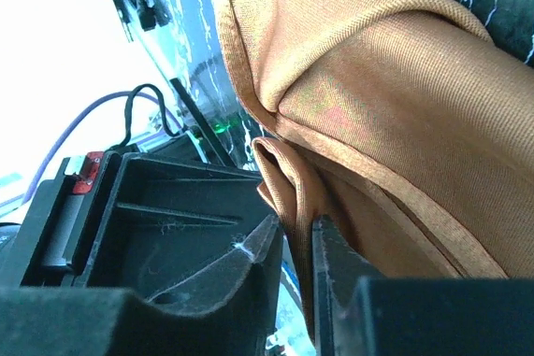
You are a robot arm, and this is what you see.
[request] Tell me how far into the scene the cloth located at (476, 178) sits, measured from the camera.
[reply] 9.2 centimeters
[request] Please say if the cloth is on the left or right of the tool.
[reply] Right
